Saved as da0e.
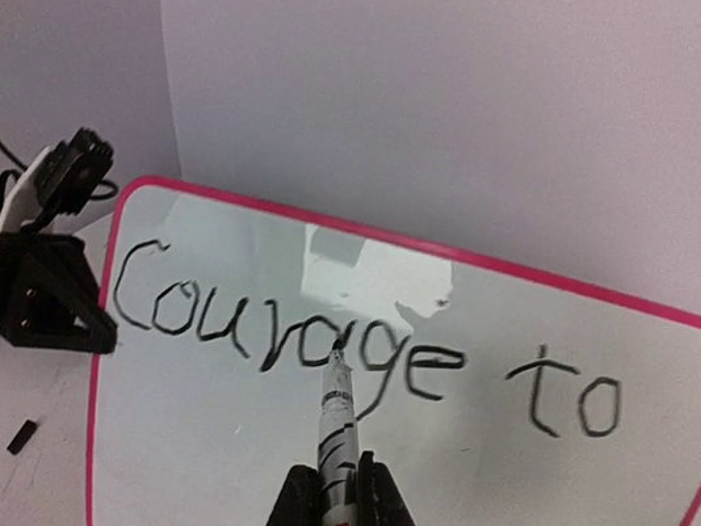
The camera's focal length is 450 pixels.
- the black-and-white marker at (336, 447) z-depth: 9.5 cm
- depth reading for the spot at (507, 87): 44.5 cm
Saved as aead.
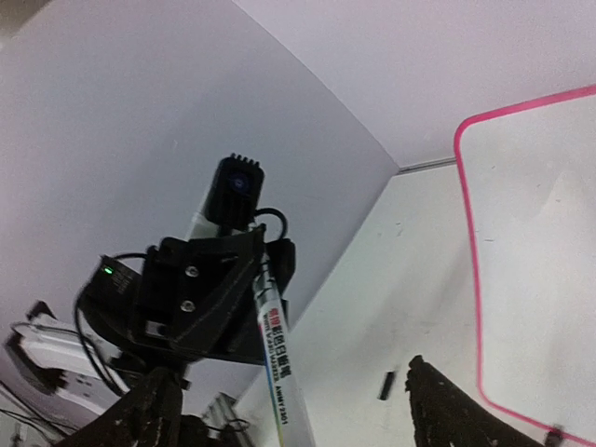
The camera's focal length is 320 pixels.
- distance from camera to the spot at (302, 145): 74.6 cm
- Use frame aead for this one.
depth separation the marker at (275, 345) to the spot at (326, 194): 65.7 cm
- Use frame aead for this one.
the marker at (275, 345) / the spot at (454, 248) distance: 46.1 cm
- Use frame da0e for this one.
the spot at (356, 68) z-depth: 53.8 cm
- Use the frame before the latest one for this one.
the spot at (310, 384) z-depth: 21.3 cm
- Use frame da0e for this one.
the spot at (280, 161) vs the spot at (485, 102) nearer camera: The spot at (485, 102)
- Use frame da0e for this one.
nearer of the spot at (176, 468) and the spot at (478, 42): The spot at (176, 468)
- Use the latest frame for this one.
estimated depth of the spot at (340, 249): 78.4 cm
